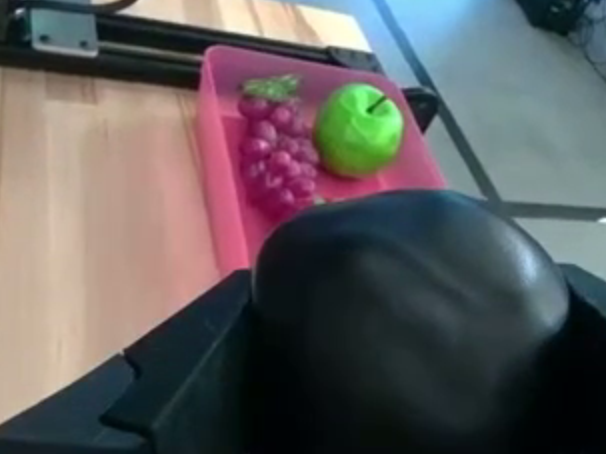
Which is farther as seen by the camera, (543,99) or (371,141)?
(543,99)

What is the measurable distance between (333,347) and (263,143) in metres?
0.455

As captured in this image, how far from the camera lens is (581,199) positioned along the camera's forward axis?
234.7cm

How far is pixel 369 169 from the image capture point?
560mm

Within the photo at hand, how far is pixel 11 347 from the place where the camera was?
38.9 cm

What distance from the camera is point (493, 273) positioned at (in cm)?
8.3

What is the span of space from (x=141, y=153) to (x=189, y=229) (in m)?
0.082

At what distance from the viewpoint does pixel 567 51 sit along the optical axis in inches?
127.56

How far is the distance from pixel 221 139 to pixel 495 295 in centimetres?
41.3

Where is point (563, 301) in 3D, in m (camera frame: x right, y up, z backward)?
(0.036, -0.010, -0.089)

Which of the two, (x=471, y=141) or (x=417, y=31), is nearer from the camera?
(x=471, y=141)

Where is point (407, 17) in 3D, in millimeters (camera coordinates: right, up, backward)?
(466, 936, -2826)

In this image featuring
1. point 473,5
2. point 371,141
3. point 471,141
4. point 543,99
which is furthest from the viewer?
point 473,5

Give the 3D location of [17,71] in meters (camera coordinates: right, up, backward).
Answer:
(-0.230, 0.127, -0.538)

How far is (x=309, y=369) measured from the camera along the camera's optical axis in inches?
3.20

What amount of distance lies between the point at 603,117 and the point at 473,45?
68.6 cm

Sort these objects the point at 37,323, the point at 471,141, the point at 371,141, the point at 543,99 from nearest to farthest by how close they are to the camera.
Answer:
1. the point at 37,323
2. the point at 371,141
3. the point at 471,141
4. the point at 543,99

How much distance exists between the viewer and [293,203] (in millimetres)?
502

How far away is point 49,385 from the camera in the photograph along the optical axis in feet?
1.256

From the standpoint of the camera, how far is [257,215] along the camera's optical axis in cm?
51.7

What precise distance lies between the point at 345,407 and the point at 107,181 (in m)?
0.446

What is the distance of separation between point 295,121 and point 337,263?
47.3cm
